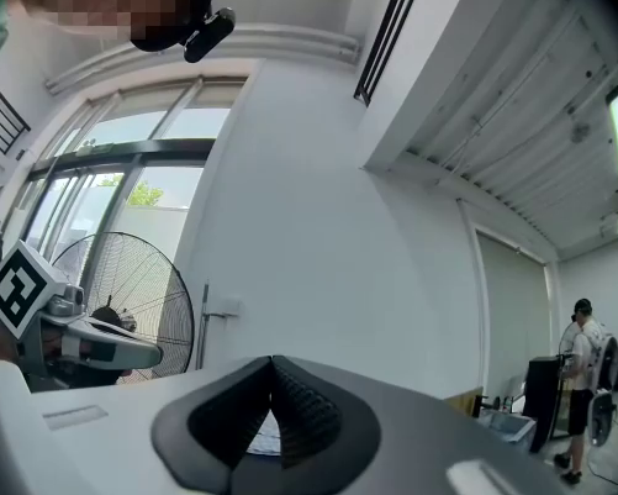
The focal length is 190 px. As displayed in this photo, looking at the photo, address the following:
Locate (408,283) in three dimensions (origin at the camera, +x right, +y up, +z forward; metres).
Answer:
(0.657, -0.221, 1.166)

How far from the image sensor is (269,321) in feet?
2.862

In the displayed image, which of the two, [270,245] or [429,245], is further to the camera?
[429,245]

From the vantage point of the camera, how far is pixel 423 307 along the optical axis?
1132 mm

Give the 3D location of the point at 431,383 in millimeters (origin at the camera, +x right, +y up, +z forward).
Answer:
(833, -841, 957)

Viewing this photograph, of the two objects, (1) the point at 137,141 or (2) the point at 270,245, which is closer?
(2) the point at 270,245

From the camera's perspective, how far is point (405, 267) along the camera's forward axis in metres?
1.203

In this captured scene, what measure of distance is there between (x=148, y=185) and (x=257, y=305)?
4.891ft

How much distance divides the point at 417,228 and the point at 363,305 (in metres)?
0.766

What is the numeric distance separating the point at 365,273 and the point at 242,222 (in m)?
0.788

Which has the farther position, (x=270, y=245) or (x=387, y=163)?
(x=387, y=163)

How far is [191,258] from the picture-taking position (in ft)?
2.900

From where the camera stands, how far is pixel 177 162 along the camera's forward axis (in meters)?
1.380

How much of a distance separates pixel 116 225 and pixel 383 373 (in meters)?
2.243

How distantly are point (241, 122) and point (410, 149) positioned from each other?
1.483 metres

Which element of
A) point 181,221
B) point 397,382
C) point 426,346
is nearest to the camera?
point 397,382

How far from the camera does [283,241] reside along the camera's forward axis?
3.457 ft

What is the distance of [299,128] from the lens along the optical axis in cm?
147.9

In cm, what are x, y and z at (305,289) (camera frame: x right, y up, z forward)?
(-1.7, -22.3, 98.1)

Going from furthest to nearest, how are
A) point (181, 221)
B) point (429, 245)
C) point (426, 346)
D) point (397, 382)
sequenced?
1. point (429, 245)
2. point (181, 221)
3. point (426, 346)
4. point (397, 382)

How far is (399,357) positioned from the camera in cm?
97.0

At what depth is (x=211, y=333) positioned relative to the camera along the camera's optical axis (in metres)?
0.773

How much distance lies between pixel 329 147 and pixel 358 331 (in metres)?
1.362
